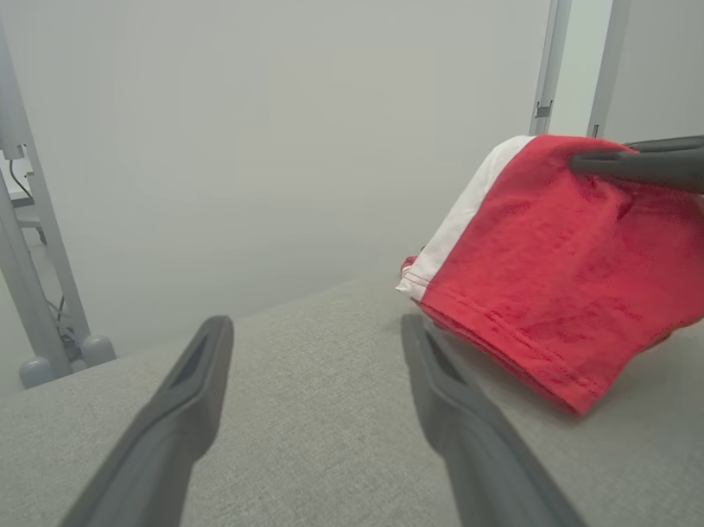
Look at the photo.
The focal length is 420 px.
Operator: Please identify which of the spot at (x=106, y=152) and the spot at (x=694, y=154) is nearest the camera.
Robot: The spot at (x=694, y=154)
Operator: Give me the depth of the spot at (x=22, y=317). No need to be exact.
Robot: 499mm
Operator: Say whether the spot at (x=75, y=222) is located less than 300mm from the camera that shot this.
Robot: No
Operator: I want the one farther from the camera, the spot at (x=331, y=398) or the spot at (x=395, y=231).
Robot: The spot at (x=395, y=231)
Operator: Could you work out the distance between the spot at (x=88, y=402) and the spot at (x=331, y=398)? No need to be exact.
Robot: 162mm
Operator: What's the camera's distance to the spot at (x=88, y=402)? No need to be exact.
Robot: 261mm
